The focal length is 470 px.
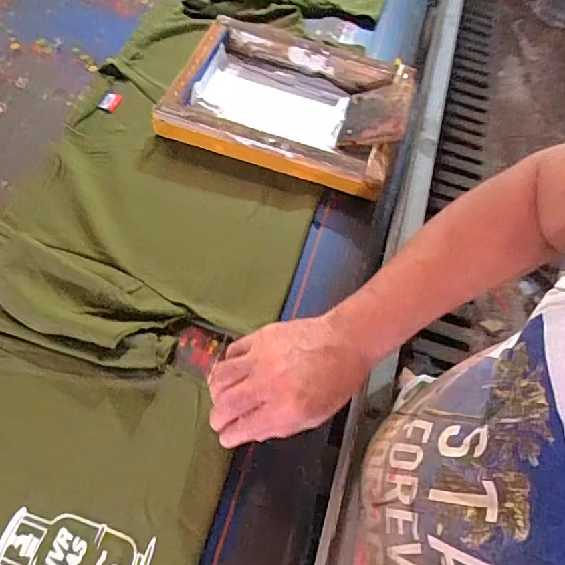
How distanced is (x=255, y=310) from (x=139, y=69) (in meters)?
0.418

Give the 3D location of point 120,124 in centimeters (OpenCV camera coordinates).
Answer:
(-22.3, -21.8, 62.9)

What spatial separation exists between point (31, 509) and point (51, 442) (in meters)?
0.056

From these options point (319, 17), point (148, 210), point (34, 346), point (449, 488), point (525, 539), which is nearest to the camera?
point (525, 539)

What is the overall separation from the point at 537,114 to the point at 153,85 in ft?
6.567

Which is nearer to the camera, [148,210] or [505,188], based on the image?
[505,188]

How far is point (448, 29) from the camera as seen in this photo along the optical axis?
849 mm

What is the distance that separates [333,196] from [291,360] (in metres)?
0.268

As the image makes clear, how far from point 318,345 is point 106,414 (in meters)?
0.221

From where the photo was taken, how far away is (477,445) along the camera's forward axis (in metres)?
0.327

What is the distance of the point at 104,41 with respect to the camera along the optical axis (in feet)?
2.314

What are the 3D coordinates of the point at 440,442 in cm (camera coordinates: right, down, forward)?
(11.5, 11.6, 36.2)

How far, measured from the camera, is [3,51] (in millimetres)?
666

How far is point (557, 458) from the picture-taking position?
27.0 centimetres

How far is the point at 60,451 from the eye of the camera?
461mm

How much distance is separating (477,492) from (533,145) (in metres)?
2.147

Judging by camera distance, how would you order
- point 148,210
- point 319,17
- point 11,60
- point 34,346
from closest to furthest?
point 34,346 < point 148,210 < point 11,60 < point 319,17

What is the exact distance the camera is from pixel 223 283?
1.778 feet

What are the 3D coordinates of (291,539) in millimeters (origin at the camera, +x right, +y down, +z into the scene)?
(8, 230, 453)

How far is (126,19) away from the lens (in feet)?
2.362

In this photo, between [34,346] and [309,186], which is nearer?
[34,346]

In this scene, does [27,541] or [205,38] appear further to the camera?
[205,38]

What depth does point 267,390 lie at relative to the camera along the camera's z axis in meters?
0.413
